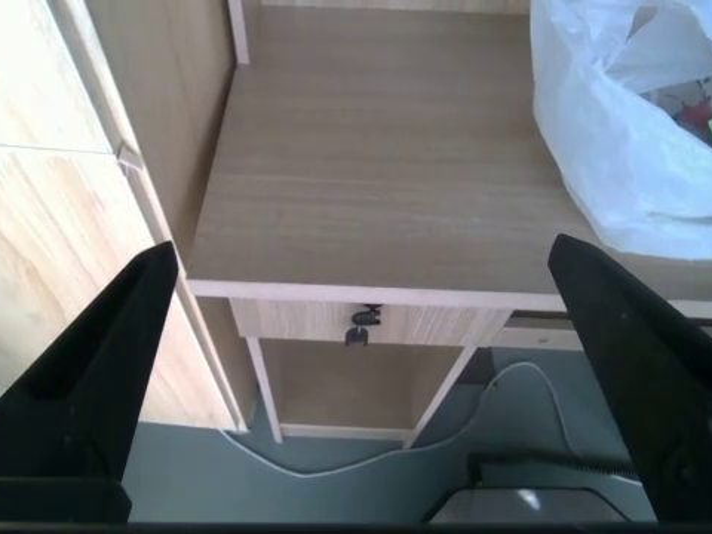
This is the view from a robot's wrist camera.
Q1. Estimate depth: the spot at (499, 92). Reply in plain English.
A1. The z-distance from the camera to the spot at (499, 92) is 24.6 in.

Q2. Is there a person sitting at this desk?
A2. No, nobody is visible at the desk.

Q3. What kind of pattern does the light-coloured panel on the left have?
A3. Wood grain

Q4. The spot at (518, 291) from the spot at (672, 153), distance? Reply in plain English.
A4. In the real scene, the spot at (518, 291) and the spot at (672, 153) are separated by 6.1 in, point to point.

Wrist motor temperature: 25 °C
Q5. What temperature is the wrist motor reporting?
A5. 25 °C

Q6. How far is the bag @ (628, 163) to the spot at (508, 380)? Reply in plain English.
A6. The vector from the bag @ (628, 163) to the spot at (508, 380) has a length of 33.0 in.

Q7. Estimate how far from the lens the bag @ (628, 163) is. Reply in plain English.
A7. Seen from the camera, the bag @ (628, 163) lies at a depth of 16.3 in.

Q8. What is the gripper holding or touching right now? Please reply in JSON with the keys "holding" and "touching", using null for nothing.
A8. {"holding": null, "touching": null}

